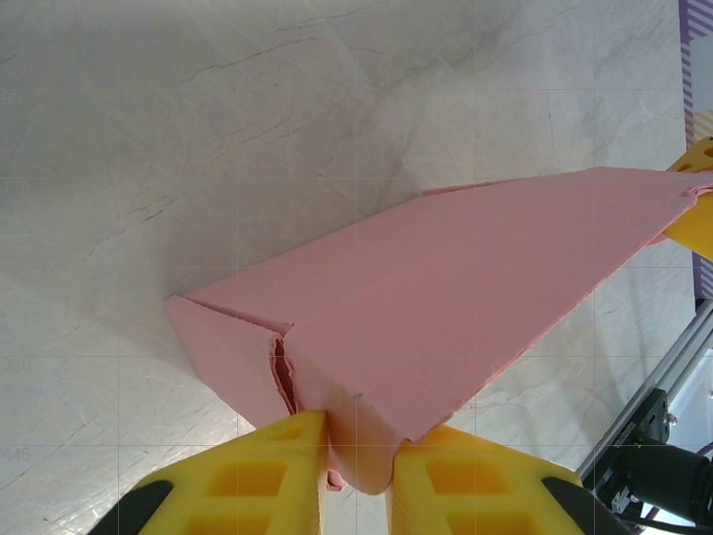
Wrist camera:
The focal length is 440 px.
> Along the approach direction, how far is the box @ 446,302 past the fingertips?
2.1 cm.
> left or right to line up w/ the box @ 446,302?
Right.
